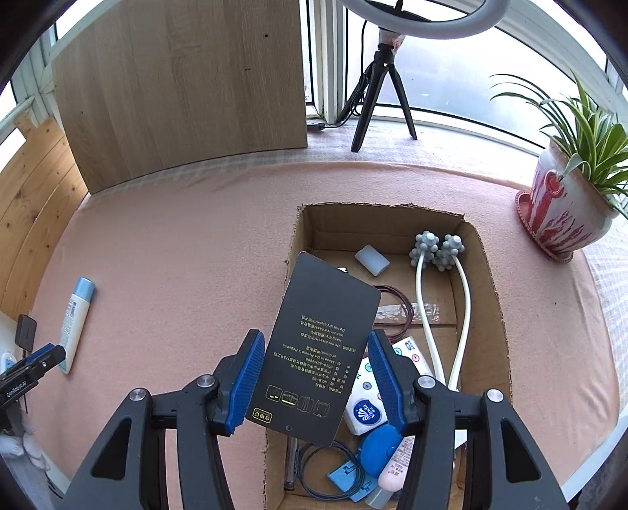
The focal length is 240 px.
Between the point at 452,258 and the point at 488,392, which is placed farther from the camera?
the point at 452,258

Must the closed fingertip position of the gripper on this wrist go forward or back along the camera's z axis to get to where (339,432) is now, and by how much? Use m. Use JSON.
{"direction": "forward", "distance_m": 0.032}

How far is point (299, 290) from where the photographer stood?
0.11 meters

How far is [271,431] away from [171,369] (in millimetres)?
137

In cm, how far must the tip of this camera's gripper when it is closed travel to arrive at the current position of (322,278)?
3.6

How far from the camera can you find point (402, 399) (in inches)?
2.69

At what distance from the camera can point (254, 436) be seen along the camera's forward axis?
167mm

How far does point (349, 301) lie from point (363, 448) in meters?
0.12

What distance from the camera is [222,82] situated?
26.7 centimetres

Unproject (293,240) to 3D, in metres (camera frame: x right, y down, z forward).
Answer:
(-0.016, -0.024, 0.185)

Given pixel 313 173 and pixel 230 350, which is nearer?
pixel 230 350

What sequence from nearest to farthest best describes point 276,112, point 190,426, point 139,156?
1. point 190,426
2. point 276,112
3. point 139,156

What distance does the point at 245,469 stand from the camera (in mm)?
150

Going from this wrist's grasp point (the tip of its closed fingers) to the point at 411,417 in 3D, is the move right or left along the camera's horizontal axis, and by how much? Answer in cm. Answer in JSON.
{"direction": "right", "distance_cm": 2.9}

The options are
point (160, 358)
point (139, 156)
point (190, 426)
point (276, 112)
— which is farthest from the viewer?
point (139, 156)

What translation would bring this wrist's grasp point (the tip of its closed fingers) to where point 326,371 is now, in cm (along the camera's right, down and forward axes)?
(0.5, 1.0, -2.3)

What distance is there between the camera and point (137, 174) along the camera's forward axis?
372 mm

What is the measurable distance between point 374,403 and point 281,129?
1.266 ft

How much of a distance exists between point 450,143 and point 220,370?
20.71 inches

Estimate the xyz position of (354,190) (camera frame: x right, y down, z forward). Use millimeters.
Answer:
(52, -107, 304)

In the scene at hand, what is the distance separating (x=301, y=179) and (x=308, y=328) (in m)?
0.26

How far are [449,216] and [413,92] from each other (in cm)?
39.2

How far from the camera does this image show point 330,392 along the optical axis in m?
0.10

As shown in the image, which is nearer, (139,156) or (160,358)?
(160,358)

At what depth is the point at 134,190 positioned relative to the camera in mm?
355

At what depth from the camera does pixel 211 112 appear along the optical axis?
304mm

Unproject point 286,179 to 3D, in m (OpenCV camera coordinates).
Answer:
(-0.039, -0.129, 0.321)
